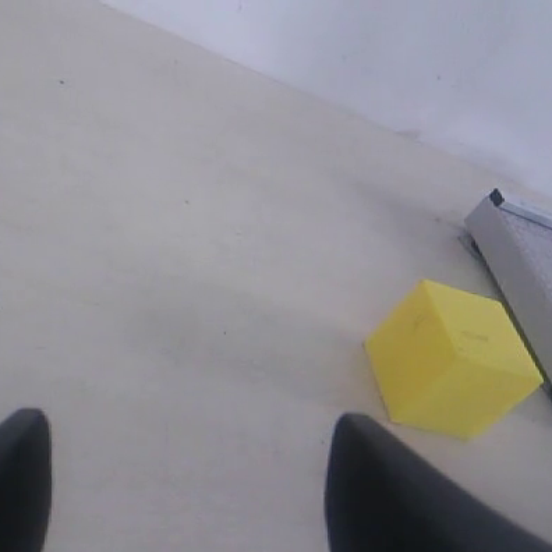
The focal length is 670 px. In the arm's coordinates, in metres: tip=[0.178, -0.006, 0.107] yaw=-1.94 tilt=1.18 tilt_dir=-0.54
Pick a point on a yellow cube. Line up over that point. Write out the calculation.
Yellow cube: pixel (449, 360)
Where the gripper would land: below the image
Gap right in the image ≈ 0.190 m
Gap up in the image ≈ 0.165 m
Image right, in the arm's axes = (cos(yaw), sin(yaw)) = (cos(-1.94), sin(-1.94)) = (-0.361, -0.933)
Image up, in the arm's axes = (-sin(yaw), cos(yaw)) = (0.933, -0.361)
Move = gap right × image right + gap up × image up = 0.190 × (-0.361, -0.933) + 0.165 × (0.933, -0.361) = (0.085, -0.237) m
Target = tip + move = (0.178, -0.006) + (0.085, -0.237) = (0.263, -0.243) m
Distance to move = √(0.085² + (-0.237)²) = 0.252 m
Lined up already (within 0.02 m)? 0.252 ≥ 0.02, so no
